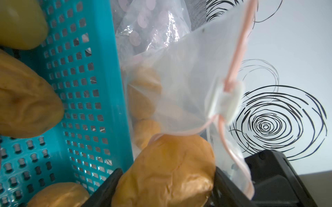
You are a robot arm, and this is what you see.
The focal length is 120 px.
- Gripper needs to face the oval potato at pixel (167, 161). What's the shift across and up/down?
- right by 2 millimetres, then up by 24 millimetres
